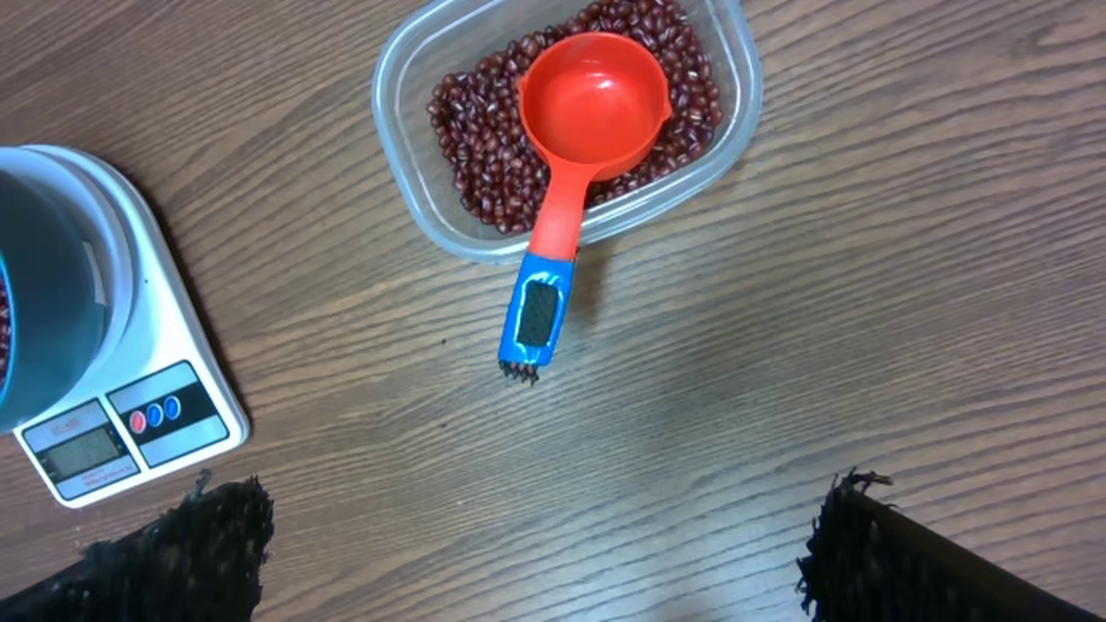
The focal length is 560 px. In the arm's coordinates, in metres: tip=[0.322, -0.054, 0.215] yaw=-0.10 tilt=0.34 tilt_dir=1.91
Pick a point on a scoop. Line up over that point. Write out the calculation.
Scoop: pixel (593, 85)
Where the gripper would land: (610, 324)
Error right in the picture ≈ -0.008 m
Error up in the picture ≈ 0.120 m
Picture right, in the arm's axes = (cos(yaw), sin(yaw)) = (cos(-0.10), sin(-0.10)) = (0.995, -0.100)
Picture up, in the arm's axes = (-sin(yaw), cos(yaw)) = (0.100, 0.995)
Move = error right × picture right + error up × picture up = -0.008 × (0.995, -0.100) + 0.120 × (0.100, 0.995) = (0.004, 0.120) m
New position = tip + move = (0.322, -0.054) + (0.004, 0.120) = (0.326, 0.066) m
Distance to move = √(0.004² + 0.120²) = 0.120 m
Lined up before moving (within 0.02 m)? 0.120 ≥ 0.02, so no
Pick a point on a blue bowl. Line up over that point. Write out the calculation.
Blue bowl: pixel (59, 313)
Where the gripper would land: (610, 324)
Error right in the picture ≈ -0.272 m
Error up in the picture ≈ 0.009 m
Picture right, in the arm's axes = (cos(yaw), sin(yaw)) = (cos(-0.10), sin(-0.10)) = (0.995, -0.100)
Picture up, in the arm's axes = (-sin(yaw), cos(yaw)) = (0.100, 0.995)
Move = error right × picture right + error up × picture up = -0.272 × (0.995, -0.100) + 0.009 × (0.100, 0.995) = (-0.270, 0.036) m
New position = tip + move = (0.322, -0.054) + (-0.270, 0.036) = (0.052, -0.018) m
Distance to move = √((-0.270)² + 0.036²) = 0.272 m
Lined up before moving (within 0.02 m)? 0.272 ≥ 0.02, so no
